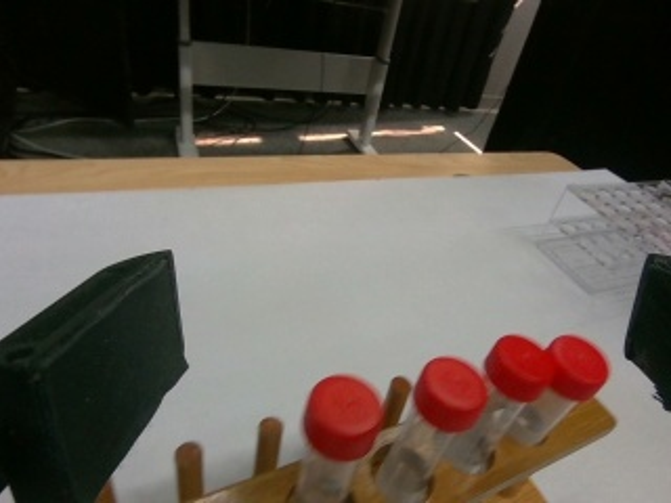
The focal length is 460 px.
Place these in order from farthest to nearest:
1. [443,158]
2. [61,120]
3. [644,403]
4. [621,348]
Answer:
[61,120] → [443,158] → [621,348] → [644,403]

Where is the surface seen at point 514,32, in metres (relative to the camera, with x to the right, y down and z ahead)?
(1.044, -1.275, 2.585)

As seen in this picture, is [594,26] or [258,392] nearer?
[258,392]

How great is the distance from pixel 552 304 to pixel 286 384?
0.809ft

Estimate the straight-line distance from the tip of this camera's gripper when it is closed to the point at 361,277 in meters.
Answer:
0.261

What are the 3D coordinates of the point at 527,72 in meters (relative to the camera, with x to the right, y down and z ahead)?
(0.633, -0.591, 1.462)

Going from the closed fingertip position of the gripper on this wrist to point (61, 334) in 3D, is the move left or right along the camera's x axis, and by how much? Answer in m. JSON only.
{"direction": "left", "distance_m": 0.052}

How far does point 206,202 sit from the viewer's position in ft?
1.380

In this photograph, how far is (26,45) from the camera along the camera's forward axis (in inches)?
65.83

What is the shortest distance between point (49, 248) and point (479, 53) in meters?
2.660

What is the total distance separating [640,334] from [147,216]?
378 millimetres

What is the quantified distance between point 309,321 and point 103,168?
0.292 meters

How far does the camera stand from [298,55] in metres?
1.731

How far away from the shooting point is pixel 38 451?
59 millimetres

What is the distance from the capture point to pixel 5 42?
1.697 meters

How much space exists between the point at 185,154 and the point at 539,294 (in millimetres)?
1559

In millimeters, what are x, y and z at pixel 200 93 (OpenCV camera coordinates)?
(-621, -731, 2137)

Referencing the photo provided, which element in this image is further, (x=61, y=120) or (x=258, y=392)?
(x=61, y=120)

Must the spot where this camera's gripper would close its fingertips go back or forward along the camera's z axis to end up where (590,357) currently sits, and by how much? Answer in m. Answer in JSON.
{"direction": "forward", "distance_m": 0.038}

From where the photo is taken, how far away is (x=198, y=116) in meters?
1.993

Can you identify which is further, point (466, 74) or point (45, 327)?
point (466, 74)

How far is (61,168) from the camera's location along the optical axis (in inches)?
18.03

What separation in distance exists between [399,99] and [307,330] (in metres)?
2.418

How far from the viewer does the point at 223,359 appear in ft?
0.942

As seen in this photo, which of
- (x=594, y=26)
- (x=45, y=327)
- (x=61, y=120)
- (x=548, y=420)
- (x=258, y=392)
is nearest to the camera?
(x=45, y=327)

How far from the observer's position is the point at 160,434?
9.59 inches

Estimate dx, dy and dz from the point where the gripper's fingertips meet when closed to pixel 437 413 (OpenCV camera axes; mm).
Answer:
(13, 39, 17)
